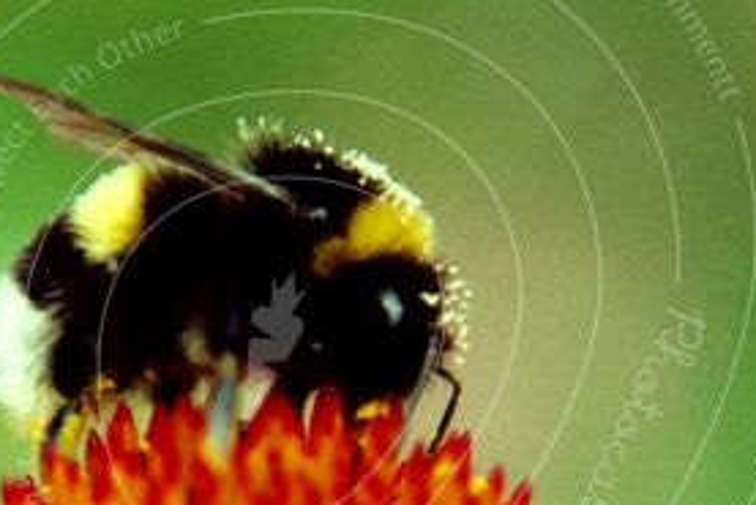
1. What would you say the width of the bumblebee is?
0.010 metres
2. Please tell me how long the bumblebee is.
0.018 metres
